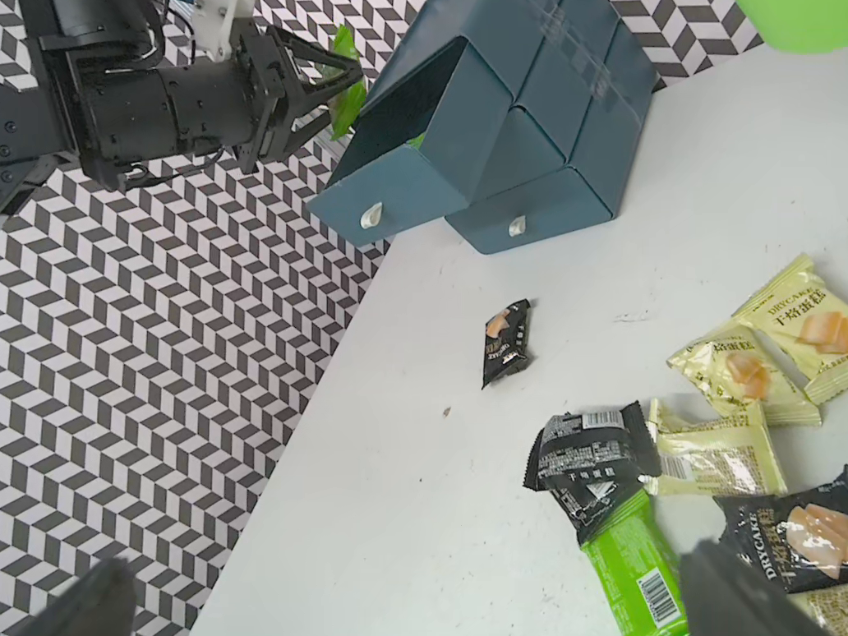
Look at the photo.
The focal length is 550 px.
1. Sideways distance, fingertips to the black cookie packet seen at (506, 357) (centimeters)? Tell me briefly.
Around 11.7 centimetres right.
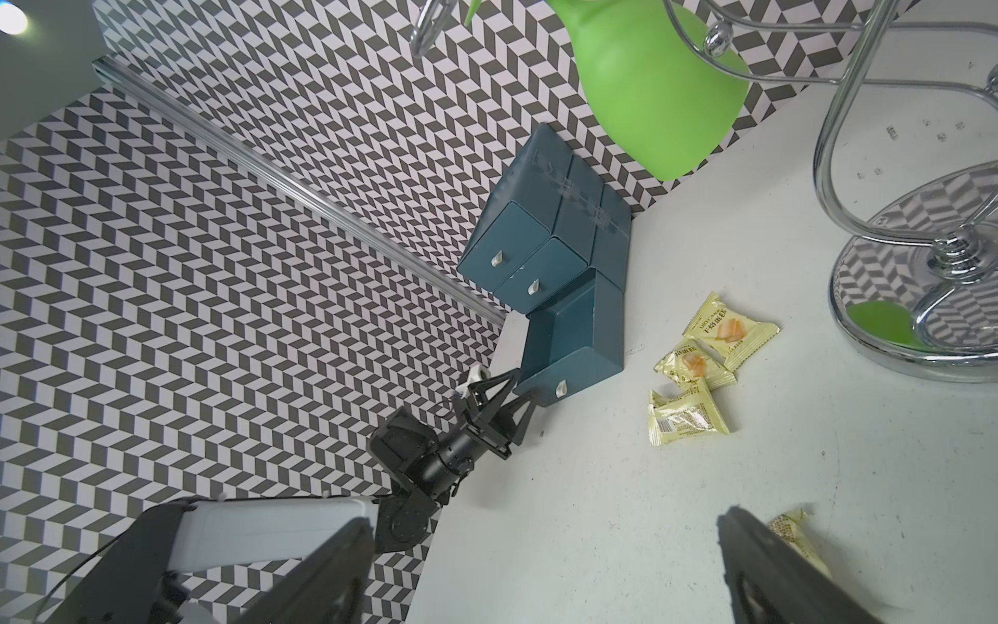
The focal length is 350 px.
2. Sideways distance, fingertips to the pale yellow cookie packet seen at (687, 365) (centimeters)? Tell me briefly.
Around 16.2 centimetres right.
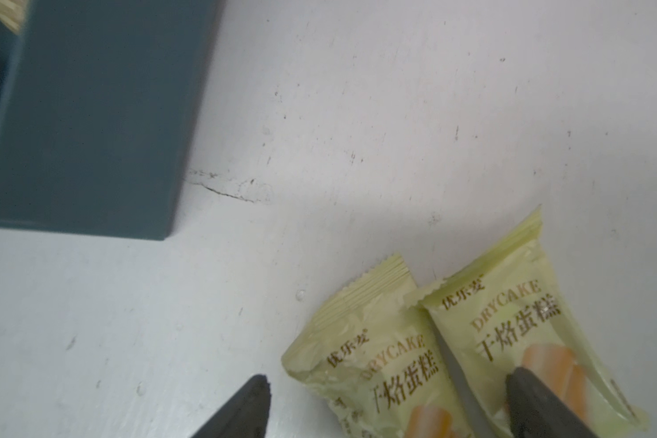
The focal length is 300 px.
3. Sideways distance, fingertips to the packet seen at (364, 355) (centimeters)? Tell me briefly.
Around 0.5 centimetres left.
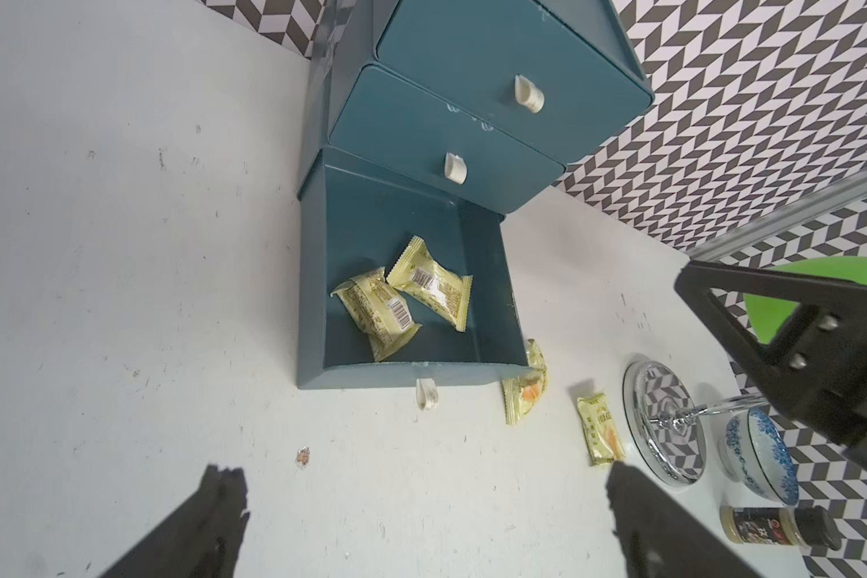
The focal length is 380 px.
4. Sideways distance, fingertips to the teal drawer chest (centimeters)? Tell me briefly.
Around 4.8 centimetres right.
